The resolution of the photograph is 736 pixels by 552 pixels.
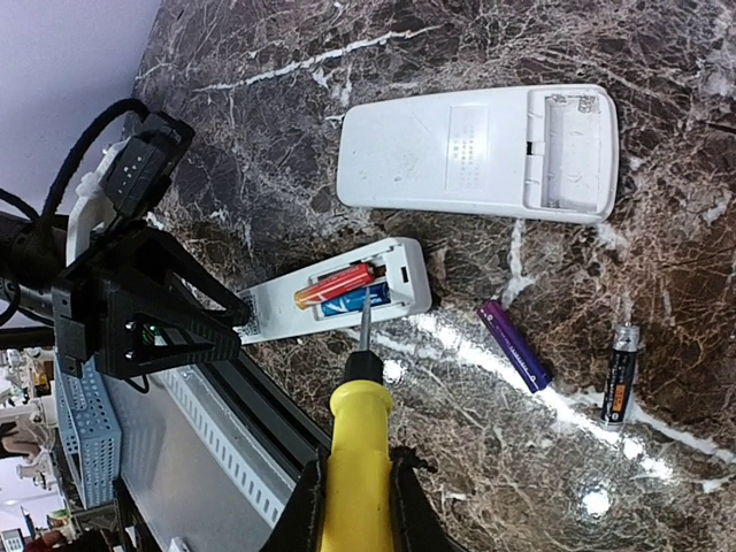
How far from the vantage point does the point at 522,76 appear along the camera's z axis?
5.87 inches

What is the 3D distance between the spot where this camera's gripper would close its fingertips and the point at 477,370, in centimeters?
9.4

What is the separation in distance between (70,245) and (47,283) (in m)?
0.033

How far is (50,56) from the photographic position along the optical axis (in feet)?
1.323

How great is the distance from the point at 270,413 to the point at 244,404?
0.038 metres

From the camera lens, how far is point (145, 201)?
18.0 cm

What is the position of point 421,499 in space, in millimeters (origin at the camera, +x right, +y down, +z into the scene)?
(13, 46, 73)

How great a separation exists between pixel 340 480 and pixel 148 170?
0.527ft

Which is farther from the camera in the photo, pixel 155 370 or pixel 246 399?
pixel 246 399

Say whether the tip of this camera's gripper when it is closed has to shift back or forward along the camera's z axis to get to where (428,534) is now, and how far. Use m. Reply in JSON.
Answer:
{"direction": "back", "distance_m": 0.033}

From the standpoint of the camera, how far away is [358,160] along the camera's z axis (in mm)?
188

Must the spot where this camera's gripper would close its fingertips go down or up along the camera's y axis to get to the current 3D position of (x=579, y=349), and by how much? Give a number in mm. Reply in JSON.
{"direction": "up", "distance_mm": 23}

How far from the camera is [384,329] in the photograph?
0.203 meters

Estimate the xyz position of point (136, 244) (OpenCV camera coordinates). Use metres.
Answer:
(-0.129, -0.019, 0.205)

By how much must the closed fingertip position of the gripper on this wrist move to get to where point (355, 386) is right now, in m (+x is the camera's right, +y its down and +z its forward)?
(-0.001, -0.020, 0.018)

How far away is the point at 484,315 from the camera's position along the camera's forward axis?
156 mm

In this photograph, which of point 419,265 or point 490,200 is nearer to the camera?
point 490,200

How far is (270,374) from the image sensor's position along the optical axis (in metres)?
0.267

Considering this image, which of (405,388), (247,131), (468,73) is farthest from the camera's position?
(247,131)

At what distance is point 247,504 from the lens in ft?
0.962

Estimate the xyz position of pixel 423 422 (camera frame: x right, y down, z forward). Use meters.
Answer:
(0.034, 0.073, 0.187)

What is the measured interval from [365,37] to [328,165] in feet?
0.271

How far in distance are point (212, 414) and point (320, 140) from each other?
0.248 metres

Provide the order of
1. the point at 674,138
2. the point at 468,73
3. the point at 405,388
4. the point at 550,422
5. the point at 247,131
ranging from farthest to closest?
the point at 247,131 > the point at 405,388 > the point at 468,73 > the point at 550,422 > the point at 674,138

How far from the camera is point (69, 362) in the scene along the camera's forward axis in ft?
0.565

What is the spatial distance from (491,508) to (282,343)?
0.165 metres

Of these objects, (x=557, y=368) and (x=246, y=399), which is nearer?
(x=557, y=368)
